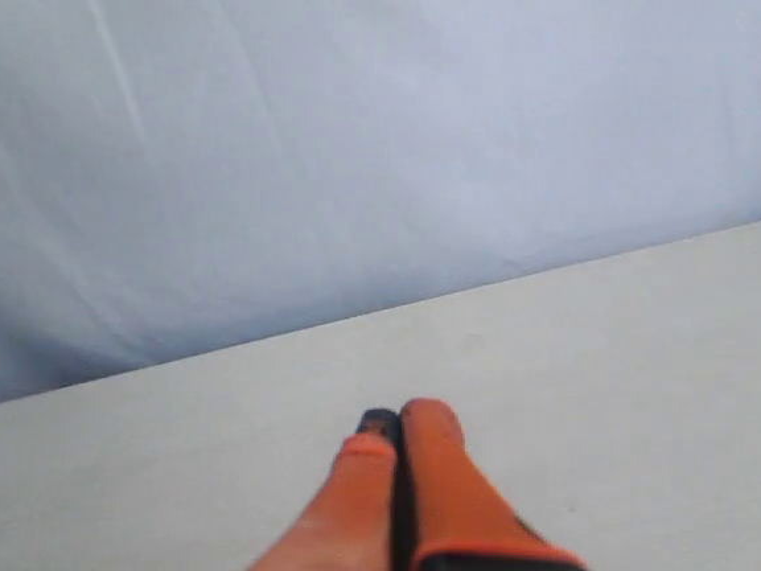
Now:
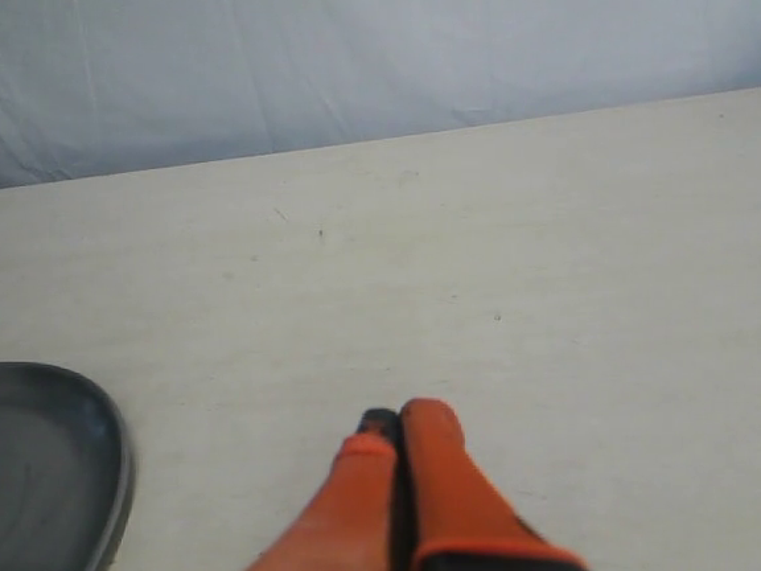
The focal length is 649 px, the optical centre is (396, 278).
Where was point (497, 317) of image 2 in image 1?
[583, 509]
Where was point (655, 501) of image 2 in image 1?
out of view
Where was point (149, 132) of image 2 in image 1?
[246, 309]
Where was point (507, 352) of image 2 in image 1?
[597, 549]
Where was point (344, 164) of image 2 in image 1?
[419, 329]
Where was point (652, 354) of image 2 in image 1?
[725, 547]
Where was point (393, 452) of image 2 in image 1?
on the gripper
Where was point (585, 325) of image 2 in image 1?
[663, 516]
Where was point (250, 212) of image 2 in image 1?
[345, 390]
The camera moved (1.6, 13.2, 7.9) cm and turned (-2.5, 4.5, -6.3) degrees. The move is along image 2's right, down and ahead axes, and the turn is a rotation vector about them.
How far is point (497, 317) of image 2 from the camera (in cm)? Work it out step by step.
Same point in image 1: (583, 509)
Lens distortion: small
With the camera's turn undone = (583, 509) rotated by (2.5, -4.5, 6.3) degrees = (503, 490)
Disparity in y = 490 - 317 = 173 px
Pixels from centre = 490 - 278 = 212 px
Depth = (focal length * move down - pixels from centre * move ahead) / disparity = (649 * 13.2 - 212 * 7.9) / 173 = (8566.8 - 1674.8) / 173 = 6892 / 173 = 39.8 cm
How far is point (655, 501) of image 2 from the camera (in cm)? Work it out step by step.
Same point in image 1: out of view, so can't triangulate
Depth: about 29.2 cm
